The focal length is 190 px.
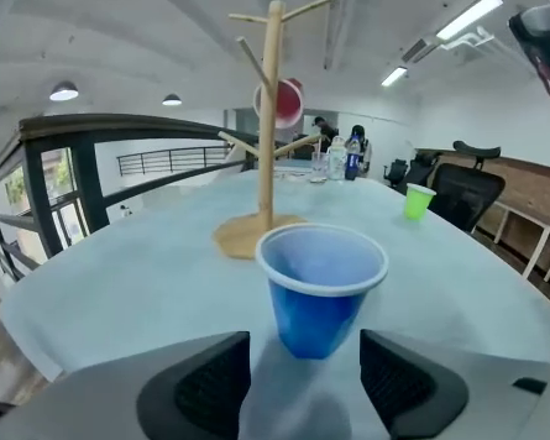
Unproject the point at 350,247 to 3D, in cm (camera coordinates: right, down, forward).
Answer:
(5.1, 1.8, 11.8)

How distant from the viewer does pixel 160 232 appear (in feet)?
1.009

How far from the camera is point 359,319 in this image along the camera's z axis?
0.447 feet

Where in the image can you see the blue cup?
(319, 293)

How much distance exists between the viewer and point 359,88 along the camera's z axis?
4517 millimetres

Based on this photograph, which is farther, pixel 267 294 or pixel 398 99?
pixel 398 99

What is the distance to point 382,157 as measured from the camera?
5.114 m

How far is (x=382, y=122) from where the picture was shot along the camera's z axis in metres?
4.748

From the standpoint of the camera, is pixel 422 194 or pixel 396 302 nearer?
pixel 396 302

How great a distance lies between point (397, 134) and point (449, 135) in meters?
1.735

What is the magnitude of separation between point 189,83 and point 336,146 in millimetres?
6316

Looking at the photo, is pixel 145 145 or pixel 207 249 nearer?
pixel 207 249

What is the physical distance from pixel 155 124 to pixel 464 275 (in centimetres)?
93.2

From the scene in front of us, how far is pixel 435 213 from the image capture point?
1.041 meters

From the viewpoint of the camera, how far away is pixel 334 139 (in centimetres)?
89.5

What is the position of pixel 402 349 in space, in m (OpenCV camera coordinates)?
(0.057, 0.059, 0.061)

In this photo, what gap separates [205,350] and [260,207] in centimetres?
23.2

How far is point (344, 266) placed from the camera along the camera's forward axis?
0.392 ft
